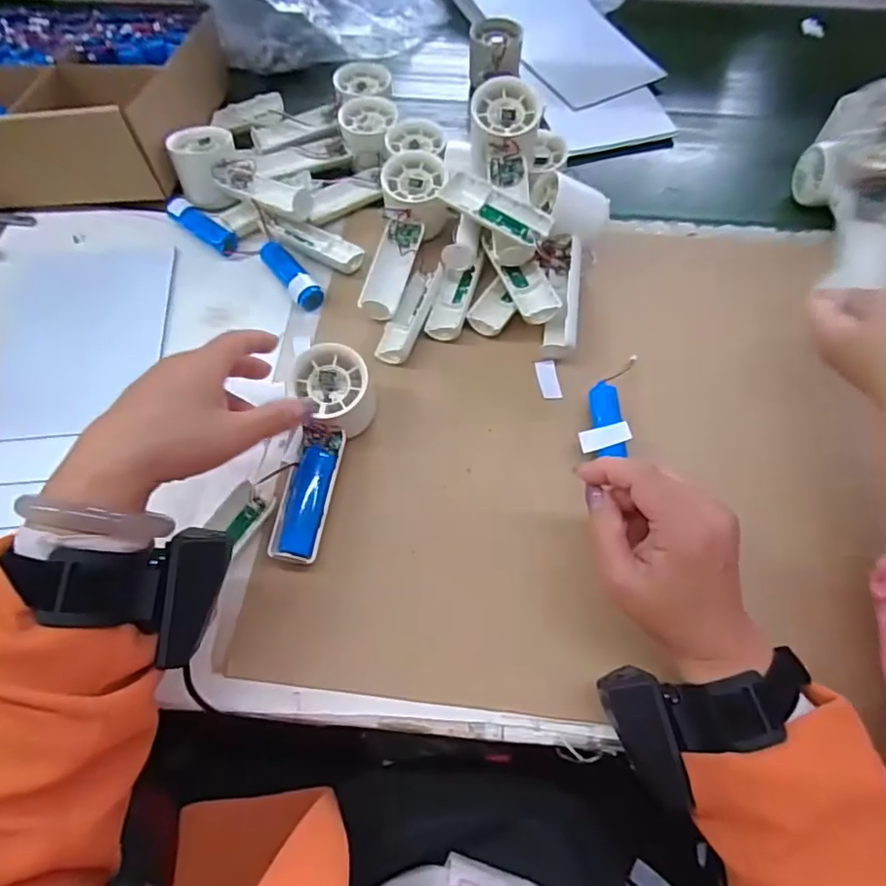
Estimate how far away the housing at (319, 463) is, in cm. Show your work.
Edges: (341, 344), (308, 565)
Real span ~ 16.1 cm
Apparent span = sqrt((341 - 308)**2 + (565 - 344)**2) = 223 px
Focal length ~ 560 px
Depth = focal length * real span / apparent span = 560 * 16.1 / 223 = 40.4 cm
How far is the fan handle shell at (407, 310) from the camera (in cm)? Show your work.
Edges: (438, 263), (390, 364)
Real span ~ 9.3 cm
Apparent span = sqrt((438 - 390)**2 + (364 - 263)**2) = 112 px
Depth = focal length * real span / apparent span = 560 * 9.3 / 112 = 46.5 cm
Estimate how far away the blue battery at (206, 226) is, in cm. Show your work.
Edges: (168, 203), (235, 250)
Real span ~ 7.6 cm
Apparent span = sqrt((235 - 168)**2 + (250 - 203)**2) = 82 px
Depth = focal length * real span / apparent span = 560 * 7.6 / 82 = 51.9 cm
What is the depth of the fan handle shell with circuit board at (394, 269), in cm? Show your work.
Edges: (409, 219), (372, 320)
Real span ~ 9.2 cm
Apparent span = sqrt((409 - 372)**2 + (320 - 219)**2) = 108 px
Depth = focal length * real span / apparent span = 560 * 9.2 / 108 = 47.7 cm
